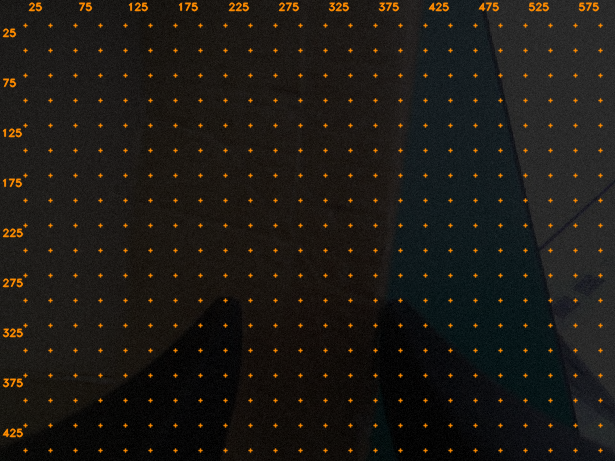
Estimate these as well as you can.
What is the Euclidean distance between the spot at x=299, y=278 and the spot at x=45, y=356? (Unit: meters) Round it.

0.15 meters

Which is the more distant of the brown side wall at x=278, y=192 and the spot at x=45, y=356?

the spot at x=45, y=356

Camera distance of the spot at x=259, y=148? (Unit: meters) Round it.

0.14 meters

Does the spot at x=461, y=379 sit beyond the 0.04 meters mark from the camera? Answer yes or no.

yes

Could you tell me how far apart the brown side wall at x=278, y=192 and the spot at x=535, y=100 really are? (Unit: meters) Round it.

0.18 meters

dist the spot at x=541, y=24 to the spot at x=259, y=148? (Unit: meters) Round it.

0.19 meters

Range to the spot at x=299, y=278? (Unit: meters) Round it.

0.14 meters

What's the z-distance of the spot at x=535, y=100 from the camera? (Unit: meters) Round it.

0.25 meters

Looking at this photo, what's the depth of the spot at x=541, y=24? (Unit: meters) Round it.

0.24 meters

